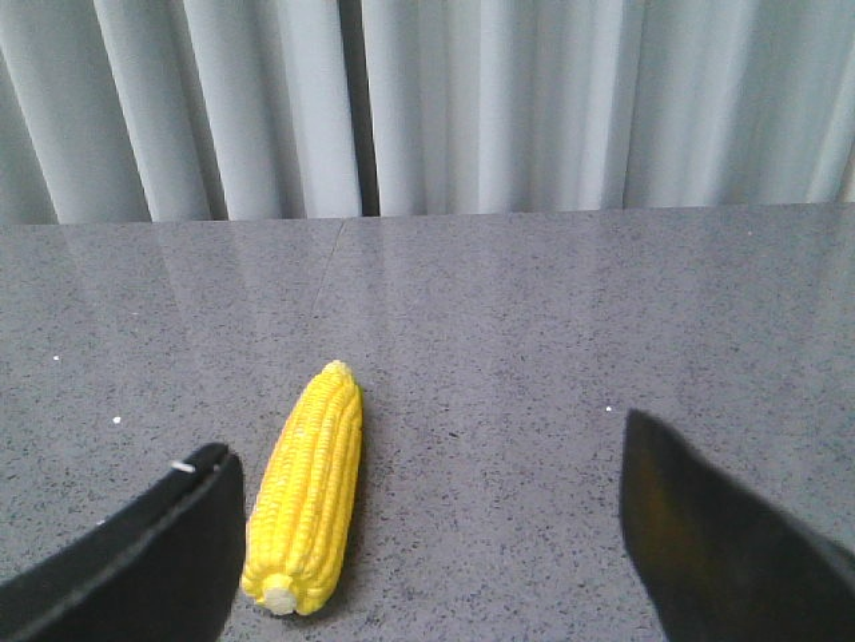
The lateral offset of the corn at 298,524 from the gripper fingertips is 6cm to the left.
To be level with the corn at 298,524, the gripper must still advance 16cm.
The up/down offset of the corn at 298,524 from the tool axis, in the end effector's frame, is 14cm down.
